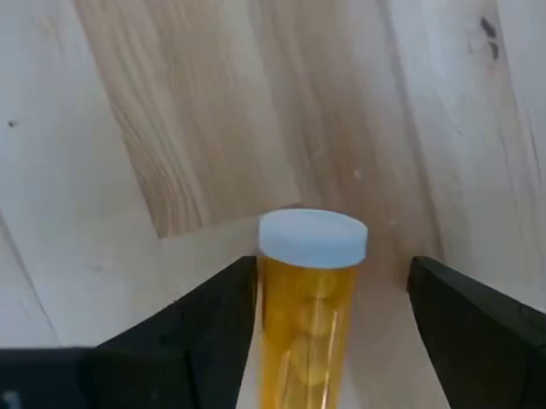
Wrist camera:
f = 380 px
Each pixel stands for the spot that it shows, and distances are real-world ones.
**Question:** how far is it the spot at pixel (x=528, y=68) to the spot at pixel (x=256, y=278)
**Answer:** about 8.9cm

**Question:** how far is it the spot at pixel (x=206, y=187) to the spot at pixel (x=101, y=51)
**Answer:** about 4.6cm

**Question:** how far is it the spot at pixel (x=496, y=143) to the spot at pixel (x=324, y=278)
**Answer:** about 5.8cm

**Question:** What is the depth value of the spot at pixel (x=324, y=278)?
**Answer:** about 10.0cm

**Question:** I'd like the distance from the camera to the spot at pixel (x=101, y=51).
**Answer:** about 10.5cm

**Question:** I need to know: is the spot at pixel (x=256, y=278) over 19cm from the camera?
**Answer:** no

